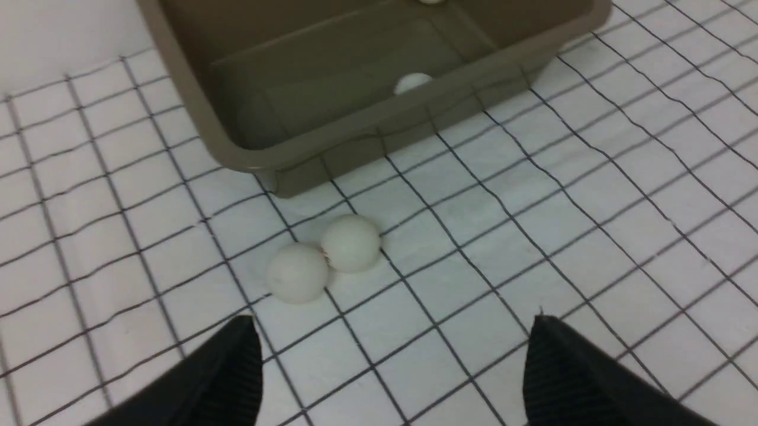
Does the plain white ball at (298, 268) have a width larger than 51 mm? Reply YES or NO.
NO.
